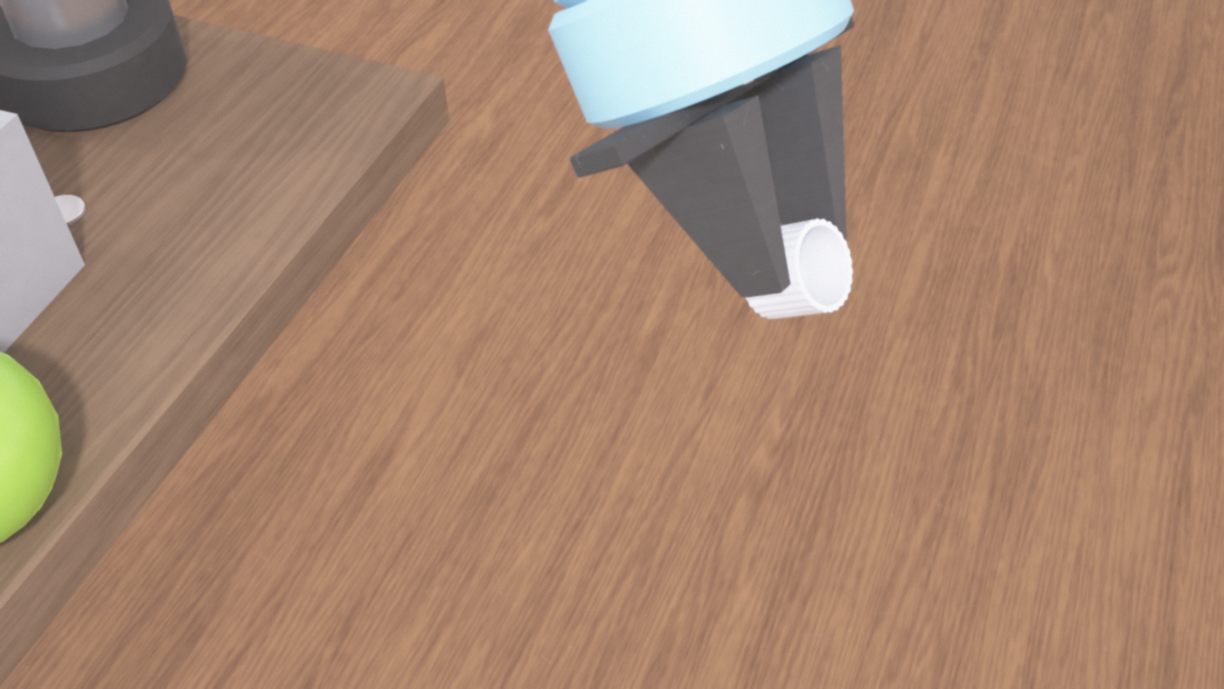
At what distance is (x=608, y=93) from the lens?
324 mm

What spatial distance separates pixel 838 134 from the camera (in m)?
0.360

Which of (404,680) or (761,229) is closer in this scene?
(761,229)

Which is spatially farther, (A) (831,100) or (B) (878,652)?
(B) (878,652)

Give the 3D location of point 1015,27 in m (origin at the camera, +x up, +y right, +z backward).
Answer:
(0.534, 0.680, -2.056)

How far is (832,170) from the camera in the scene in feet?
1.181

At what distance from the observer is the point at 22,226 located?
45.8 centimetres

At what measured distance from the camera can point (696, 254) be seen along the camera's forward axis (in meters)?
1.684

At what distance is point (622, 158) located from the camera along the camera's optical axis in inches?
12.08

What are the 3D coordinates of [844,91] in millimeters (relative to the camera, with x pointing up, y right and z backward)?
(402, 370, -1938)

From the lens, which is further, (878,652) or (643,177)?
(878,652)

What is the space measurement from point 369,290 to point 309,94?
3.551ft

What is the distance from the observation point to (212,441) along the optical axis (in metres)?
1.468

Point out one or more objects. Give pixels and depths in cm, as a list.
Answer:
- cap [816, 272]: 37.4 cm

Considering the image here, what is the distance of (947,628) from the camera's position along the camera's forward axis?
50.64 inches

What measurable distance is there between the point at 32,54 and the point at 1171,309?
145.5 cm

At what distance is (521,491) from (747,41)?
3.742ft

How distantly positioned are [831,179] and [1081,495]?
1165 mm
